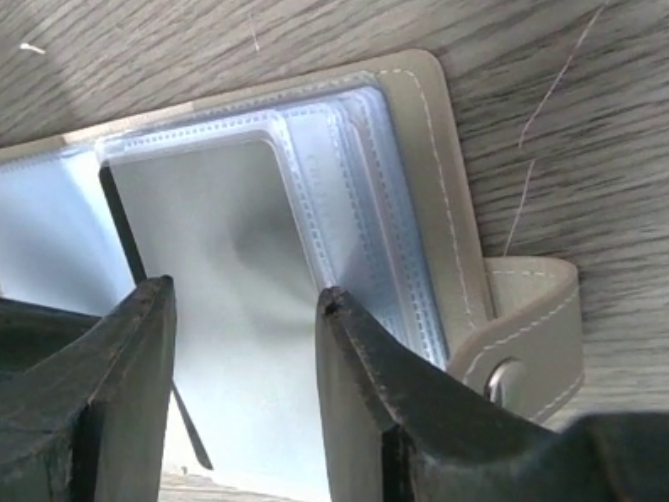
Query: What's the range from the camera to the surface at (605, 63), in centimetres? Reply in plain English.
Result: The surface at (605, 63) appears at a camera distance of 11.8 centimetres.
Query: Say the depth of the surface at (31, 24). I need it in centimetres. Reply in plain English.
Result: From the lens, the surface at (31, 24) is about 17.8 centimetres away.
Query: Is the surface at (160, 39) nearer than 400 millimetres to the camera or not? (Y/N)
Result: Y.
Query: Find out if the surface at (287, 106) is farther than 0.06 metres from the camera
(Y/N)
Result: Y.
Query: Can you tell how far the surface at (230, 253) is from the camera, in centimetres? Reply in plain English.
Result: Seen from the camera, the surface at (230, 253) lies at a depth of 16.6 centimetres.
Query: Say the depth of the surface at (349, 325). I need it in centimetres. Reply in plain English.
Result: The estimated depth of the surface at (349, 325) from the camera is 11.5 centimetres.
